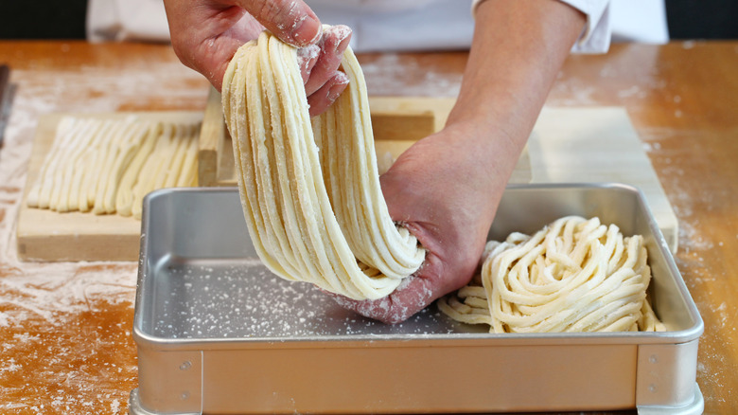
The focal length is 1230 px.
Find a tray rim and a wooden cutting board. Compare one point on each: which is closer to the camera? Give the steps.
Tray rim: pixel (425, 338), depth ≈ 69.1 cm
Wooden cutting board: pixel (395, 132), depth ≈ 96.9 cm
Depths: 69.1 < 96.9
Closer to the camera: tray rim
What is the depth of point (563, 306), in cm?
75.0
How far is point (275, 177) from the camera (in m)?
0.682
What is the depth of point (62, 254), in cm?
86.9
